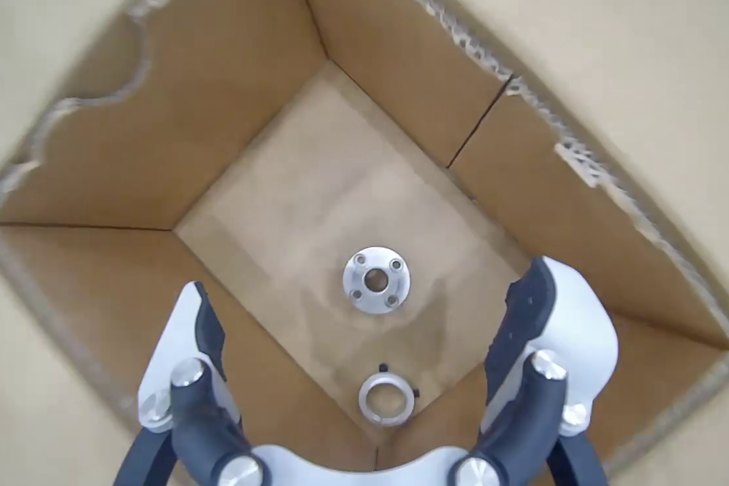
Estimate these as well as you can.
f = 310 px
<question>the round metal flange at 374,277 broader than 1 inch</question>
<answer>yes</answer>
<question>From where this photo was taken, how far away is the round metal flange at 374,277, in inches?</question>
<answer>11</answer>
